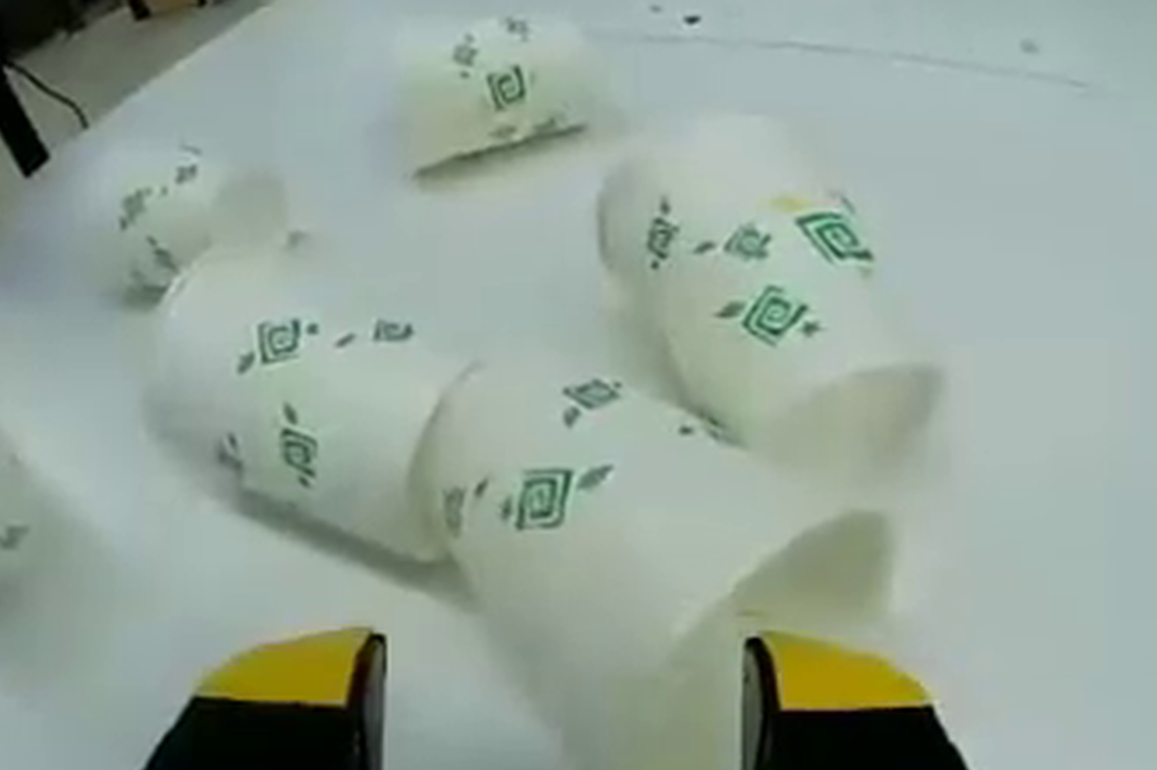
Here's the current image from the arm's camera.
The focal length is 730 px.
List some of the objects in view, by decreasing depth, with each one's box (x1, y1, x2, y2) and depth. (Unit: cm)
- white paper cup: [397, 17, 603, 171], 30.2 cm
- white paper cup: [73, 136, 289, 296], 27.0 cm
- white paper cup: [150, 254, 467, 561], 16.1 cm
- white paper cup: [596, 118, 937, 474], 15.9 cm

